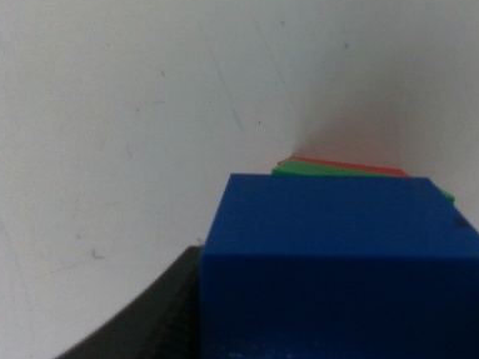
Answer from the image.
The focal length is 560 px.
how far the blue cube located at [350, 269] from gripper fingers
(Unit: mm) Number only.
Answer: 11
